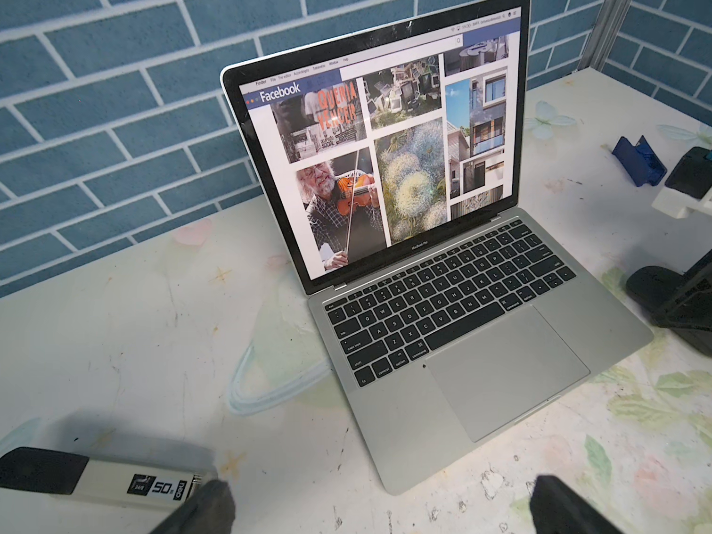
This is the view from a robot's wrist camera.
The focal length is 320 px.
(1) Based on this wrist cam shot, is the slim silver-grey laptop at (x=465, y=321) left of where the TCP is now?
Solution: No.
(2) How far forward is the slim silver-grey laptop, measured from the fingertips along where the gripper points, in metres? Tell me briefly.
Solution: 0.236 m.
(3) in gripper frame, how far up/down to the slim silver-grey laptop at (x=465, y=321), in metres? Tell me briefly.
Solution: Move the gripper 0.084 m down.
